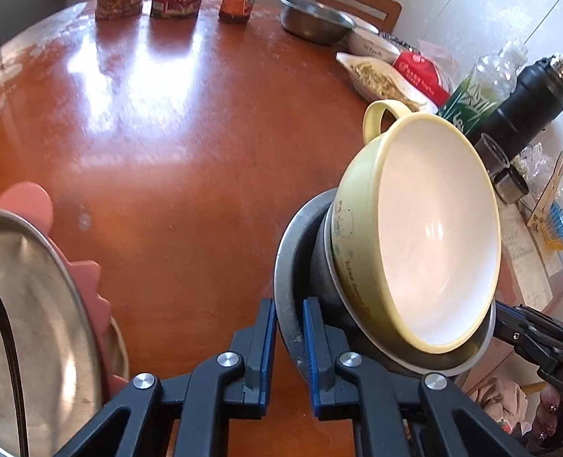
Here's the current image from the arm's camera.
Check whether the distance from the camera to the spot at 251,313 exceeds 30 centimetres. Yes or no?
no
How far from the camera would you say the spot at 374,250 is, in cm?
I'd say 9.0 centimetres.
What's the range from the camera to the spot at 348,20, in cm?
44.7 centimetres or so.
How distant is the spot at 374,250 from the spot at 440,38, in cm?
Roughly 120.1 centimetres in a straight line.
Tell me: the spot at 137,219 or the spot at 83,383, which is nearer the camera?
The spot at 83,383 is nearer the lens.
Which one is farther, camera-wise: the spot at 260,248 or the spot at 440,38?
The spot at 440,38.
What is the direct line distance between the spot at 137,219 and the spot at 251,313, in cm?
The distance is about 10.3 centimetres.
